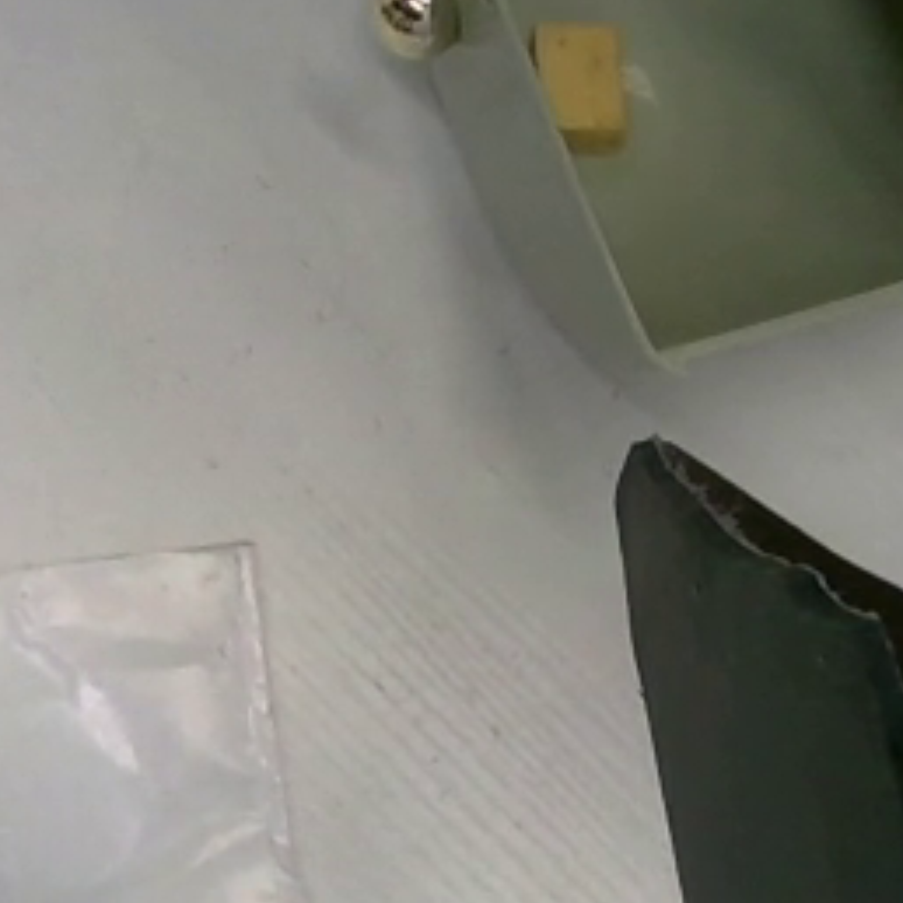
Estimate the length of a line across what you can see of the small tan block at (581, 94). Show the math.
Physical size ≈ 3.4 cm
Endpoints: (573, 25), (588, 151)
Size in pixels = √((588 − 573)² + (151 − 25)²) = 127 px
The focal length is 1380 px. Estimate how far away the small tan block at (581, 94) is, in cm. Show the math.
Distance = focal length × physical size / size in pixels = 1380 × 3.4 / 127 = 36.9 cm
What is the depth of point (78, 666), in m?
0.32
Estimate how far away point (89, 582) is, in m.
0.32
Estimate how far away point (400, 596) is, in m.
0.33
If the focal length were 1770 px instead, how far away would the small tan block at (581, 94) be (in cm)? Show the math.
Distance = focal length × physical size / size in pixels = 1770 × 3.4 / 127 = 47.4 cm
